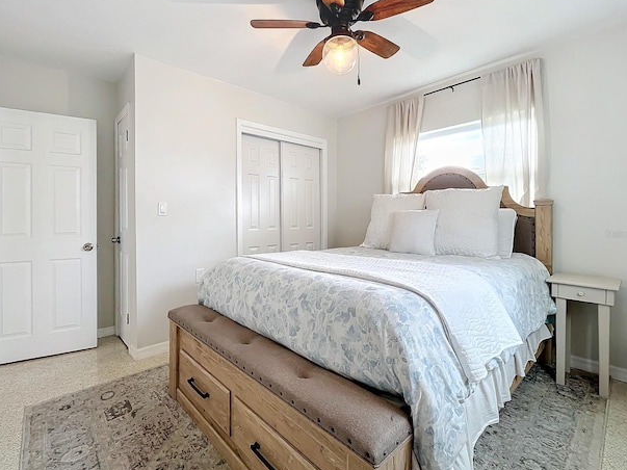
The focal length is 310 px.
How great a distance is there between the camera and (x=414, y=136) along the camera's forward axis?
3.27m

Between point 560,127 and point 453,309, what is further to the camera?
point 560,127

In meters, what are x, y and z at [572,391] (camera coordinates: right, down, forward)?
(1.67, 1.01, 2.01)

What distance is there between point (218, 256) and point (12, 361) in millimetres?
1757

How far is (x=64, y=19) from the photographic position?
206 cm

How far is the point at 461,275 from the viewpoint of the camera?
1520 mm

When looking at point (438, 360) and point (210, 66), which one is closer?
point (438, 360)

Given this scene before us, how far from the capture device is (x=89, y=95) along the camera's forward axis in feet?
9.63

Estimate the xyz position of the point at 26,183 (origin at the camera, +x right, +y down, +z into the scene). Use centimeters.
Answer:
(-234, -42, 251)

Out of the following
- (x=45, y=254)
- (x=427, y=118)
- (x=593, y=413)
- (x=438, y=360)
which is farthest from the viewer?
(x=427, y=118)

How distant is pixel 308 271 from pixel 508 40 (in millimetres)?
2360

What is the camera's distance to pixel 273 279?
158 cm

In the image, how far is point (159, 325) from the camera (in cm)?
266

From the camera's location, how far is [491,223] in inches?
90.1

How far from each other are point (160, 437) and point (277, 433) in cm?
82

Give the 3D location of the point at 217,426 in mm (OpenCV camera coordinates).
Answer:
(-463, 928, 1498)

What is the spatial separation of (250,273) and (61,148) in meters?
2.23

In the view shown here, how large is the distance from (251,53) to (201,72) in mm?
618

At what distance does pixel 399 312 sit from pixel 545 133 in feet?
7.64

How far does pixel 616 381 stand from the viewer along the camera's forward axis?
215 centimetres

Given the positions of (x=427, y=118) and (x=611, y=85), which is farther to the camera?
(x=427, y=118)

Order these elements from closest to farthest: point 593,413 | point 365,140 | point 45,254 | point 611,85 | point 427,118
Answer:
point 593,413
point 611,85
point 45,254
point 427,118
point 365,140

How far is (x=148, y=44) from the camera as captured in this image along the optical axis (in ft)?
7.75
